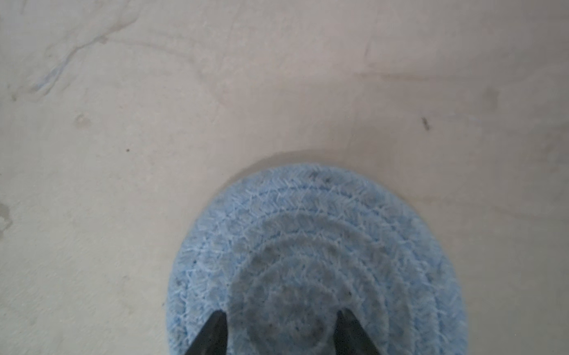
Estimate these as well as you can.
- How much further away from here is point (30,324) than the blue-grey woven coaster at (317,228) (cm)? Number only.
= 2.2
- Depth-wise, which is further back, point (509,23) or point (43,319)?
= point (43,319)
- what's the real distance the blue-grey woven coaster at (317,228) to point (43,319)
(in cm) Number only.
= 13.1
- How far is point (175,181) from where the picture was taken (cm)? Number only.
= 12.1
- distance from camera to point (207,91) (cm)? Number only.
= 12.2
